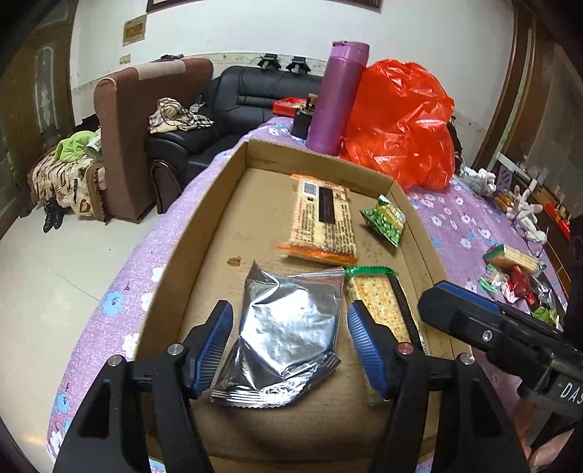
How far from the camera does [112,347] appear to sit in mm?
102

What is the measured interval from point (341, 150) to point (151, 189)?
126.5cm

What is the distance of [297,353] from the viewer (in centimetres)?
10.9

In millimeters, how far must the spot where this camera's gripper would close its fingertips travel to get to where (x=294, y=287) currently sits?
10

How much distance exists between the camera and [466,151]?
136.3cm

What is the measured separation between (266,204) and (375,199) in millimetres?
155

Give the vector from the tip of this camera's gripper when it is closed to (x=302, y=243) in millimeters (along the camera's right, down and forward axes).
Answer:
(9, -36, 37)

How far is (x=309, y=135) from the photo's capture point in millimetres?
356

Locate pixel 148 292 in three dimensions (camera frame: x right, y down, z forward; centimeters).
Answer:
(-10.4, 3.5, 13.7)

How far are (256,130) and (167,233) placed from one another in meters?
0.309

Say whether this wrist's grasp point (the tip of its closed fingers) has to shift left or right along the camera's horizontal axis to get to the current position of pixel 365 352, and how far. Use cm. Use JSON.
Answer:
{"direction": "right", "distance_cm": 3.2}

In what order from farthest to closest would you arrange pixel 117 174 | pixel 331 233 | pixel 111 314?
pixel 117 174 → pixel 331 233 → pixel 111 314

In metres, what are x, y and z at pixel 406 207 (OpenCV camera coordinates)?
(0.138, -0.045, 0.240)

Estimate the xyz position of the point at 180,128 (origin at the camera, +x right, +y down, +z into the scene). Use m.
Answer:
(-0.581, -0.613, 0.958)

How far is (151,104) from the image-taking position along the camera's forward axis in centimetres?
85.9

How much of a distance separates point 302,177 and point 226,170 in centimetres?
9.2

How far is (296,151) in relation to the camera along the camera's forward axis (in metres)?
0.259

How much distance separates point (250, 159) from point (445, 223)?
0.301 m

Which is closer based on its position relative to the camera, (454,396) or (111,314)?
(454,396)

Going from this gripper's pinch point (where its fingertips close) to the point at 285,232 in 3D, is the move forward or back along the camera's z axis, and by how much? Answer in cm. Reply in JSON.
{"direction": "forward", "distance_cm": 7.4}

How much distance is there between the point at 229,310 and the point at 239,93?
1.560 metres

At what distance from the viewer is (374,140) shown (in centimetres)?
32.0

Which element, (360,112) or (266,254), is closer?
(266,254)

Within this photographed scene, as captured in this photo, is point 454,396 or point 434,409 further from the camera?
point 434,409

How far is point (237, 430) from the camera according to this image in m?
0.091

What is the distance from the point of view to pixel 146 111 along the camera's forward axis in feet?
2.769

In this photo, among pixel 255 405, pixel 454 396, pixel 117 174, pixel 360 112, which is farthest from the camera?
pixel 117 174
